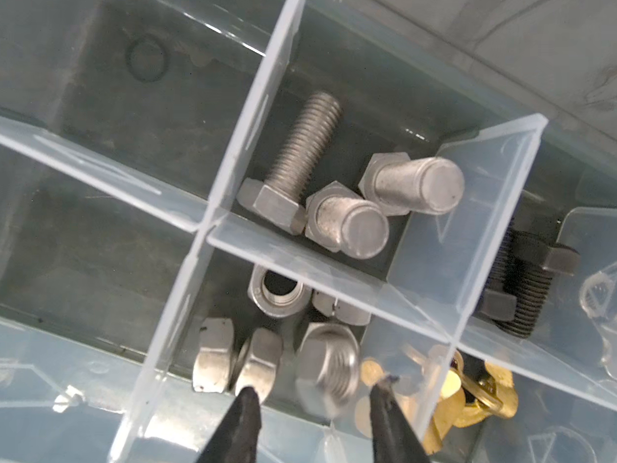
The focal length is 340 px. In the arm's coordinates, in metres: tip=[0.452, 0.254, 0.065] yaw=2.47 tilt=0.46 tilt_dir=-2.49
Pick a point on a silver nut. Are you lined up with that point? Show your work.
Silver nut: pixel (278, 304)
Spot straight below the gripper: (295, 345)
Offset right in the picture ≈ -0.007 m
Offset up in the picture ≈ 0.018 m
Picture right, in the arm's axes = (cos(yaw), sin(yaw)) = (cos(2.47), sin(2.47)) = (-0.783, 0.622)
Picture up, in the arm's axes = (-sin(yaw), cos(yaw)) = (-0.622, -0.783)
Move = offset right · picture right + offset up · picture up = -0.007 · (-0.783, 0.622) + 0.018 · (-0.622, -0.783) = (-0.006, -0.018) m
Target = tip + move = (0.452, 0.254) + (-0.006, -0.018) = (0.446, 0.236) m
Length of the move = √((-0.006)² + (-0.018)²) = 0.019 m
Lined up (within 0.02 m)? 0.019 < 0.02, so yes
